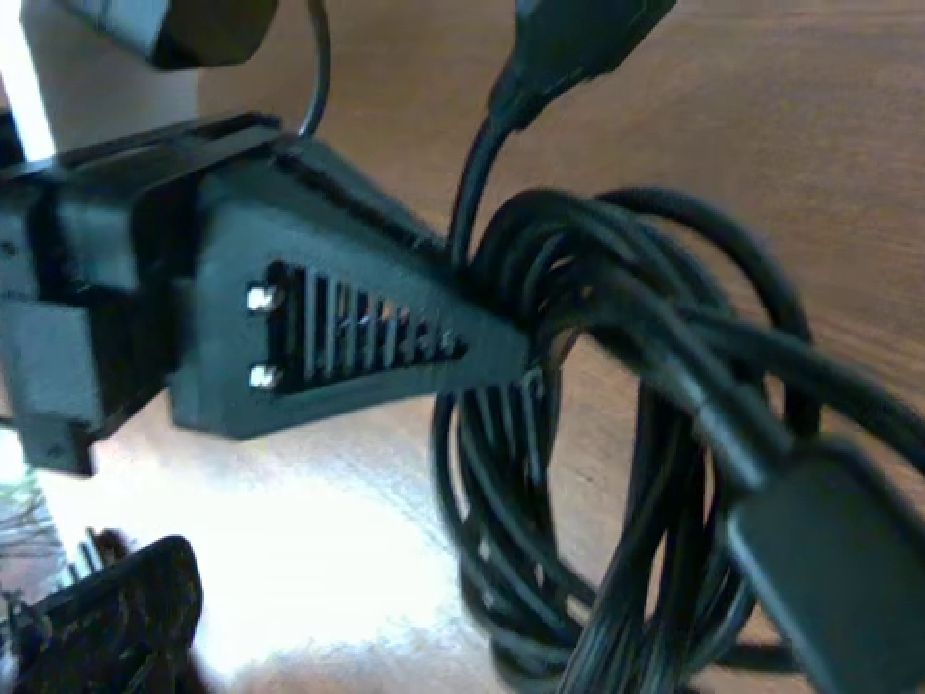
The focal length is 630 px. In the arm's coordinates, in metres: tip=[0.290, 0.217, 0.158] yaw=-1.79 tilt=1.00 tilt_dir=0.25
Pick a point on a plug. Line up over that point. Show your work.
Plug: at (862, 560)
Spot straight below the gripper: (781, 606)
Offset right in the picture ≈ 0.048 m
Offset up in the picture ≈ -0.001 m
Picture right, in the arm's axes = (cos(yaw), sin(yaw)) = (cos(-1.79), sin(-1.79)) = (-0.217, -0.976)
Picture up, in the arm's axes = (-sin(yaw), cos(yaw)) = (0.976, -0.217)
Move = offset right × picture right + offset up × picture up = 0.048 × (-0.217, -0.976) + (-0.001) × (0.976, -0.217) = (-0.011, -0.047) m
New position = tip + move = (0.290, 0.217) + (-0.011, -0.047) = (0.279, 0.170) m
Length of the move = √((-0.011)² + (-0.047)²) = 0.048 m
Already lined up (within 0.02 m)? 0.048 ≥ 0.02, so no
